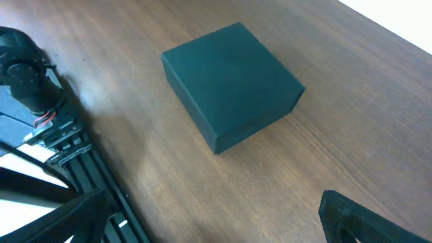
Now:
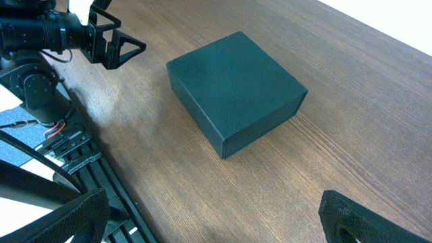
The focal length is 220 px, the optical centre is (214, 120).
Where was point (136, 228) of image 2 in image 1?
[125, 221]
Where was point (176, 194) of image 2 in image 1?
[167, 188]
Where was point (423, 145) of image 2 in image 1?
[417, 147]
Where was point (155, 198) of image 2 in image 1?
[146, 192]
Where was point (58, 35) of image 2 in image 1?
moved
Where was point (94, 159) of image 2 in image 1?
[85, 150]
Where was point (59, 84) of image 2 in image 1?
[50, 70]
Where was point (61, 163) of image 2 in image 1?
[51, 152]
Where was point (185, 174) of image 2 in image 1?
[177, 168]
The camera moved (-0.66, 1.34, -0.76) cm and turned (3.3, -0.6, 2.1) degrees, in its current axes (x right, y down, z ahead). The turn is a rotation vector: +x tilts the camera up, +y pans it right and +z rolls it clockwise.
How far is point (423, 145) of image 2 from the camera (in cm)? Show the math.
In image 1: (417, 147)
Lens distortion: small
Corrected for the turn = (417, 147) rotated by (-3.3, 0.6, -2.1) degrees = (424, 153)
Disparity in y = 153 − 145 = 8 px, too small to triangulate
Depth ≈ 41.6 cm
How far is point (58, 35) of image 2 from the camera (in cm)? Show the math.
In image 1: it moved, so can't triangulate
Depth ≈ 33.1 cm
